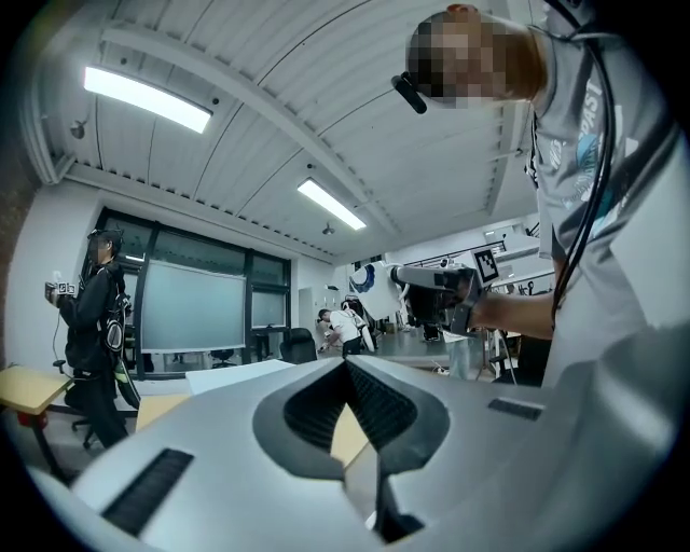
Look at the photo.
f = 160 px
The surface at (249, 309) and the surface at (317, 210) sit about 216cm from each other.
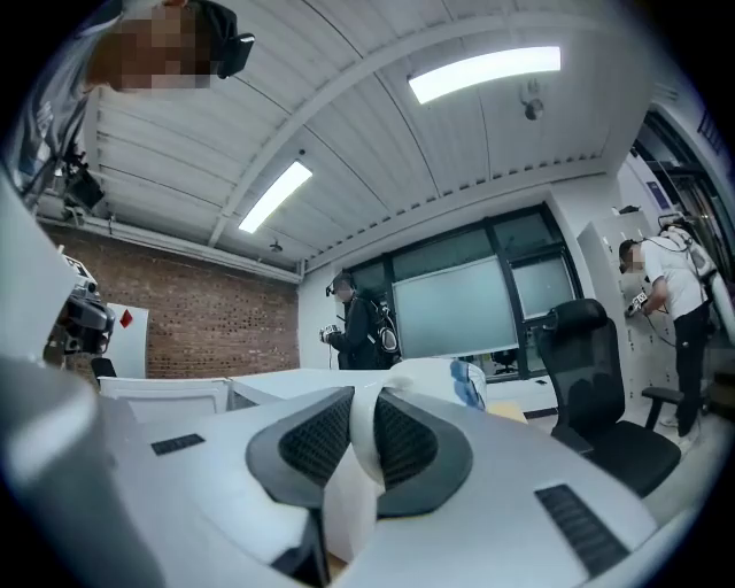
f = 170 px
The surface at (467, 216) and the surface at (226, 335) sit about 415cm from each other.
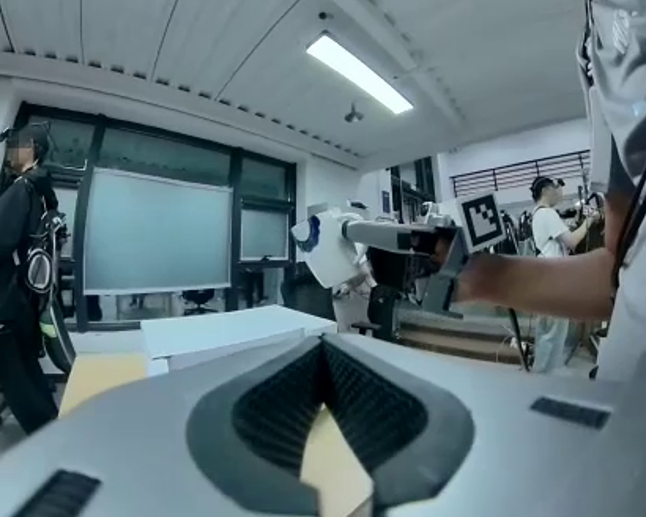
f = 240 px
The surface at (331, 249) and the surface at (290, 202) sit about 336cm from each other.
